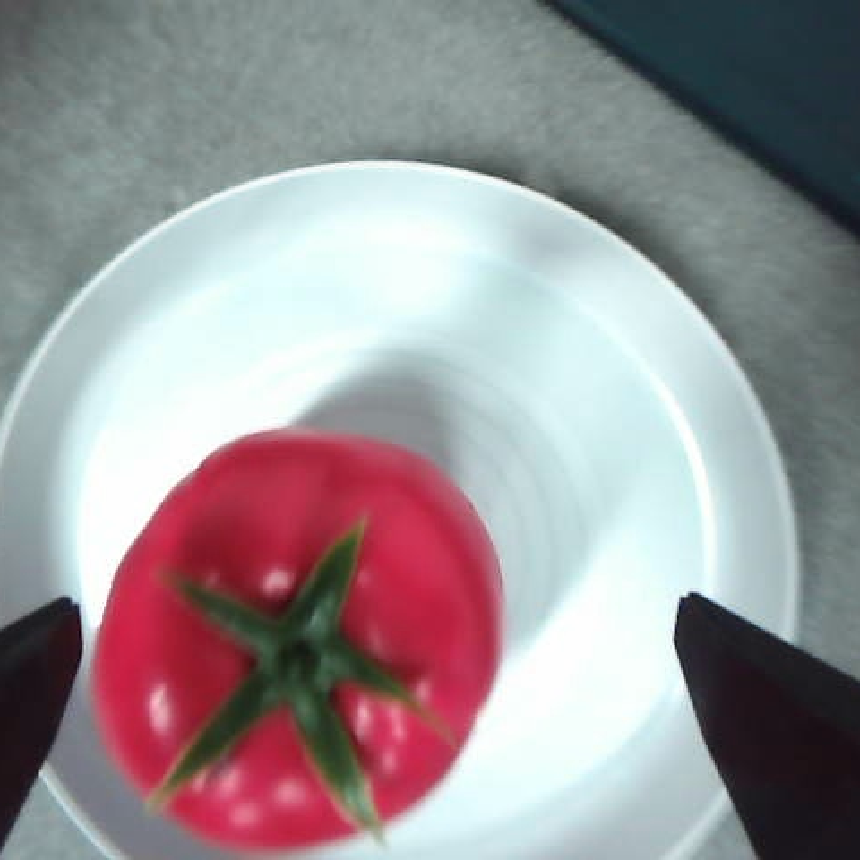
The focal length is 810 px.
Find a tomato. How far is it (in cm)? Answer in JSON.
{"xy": [298, 654], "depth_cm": 12.4}
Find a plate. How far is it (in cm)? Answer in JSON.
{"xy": [432, 309], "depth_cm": 19.4}
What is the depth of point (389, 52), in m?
0.195
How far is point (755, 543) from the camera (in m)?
0.181
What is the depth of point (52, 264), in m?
0.207
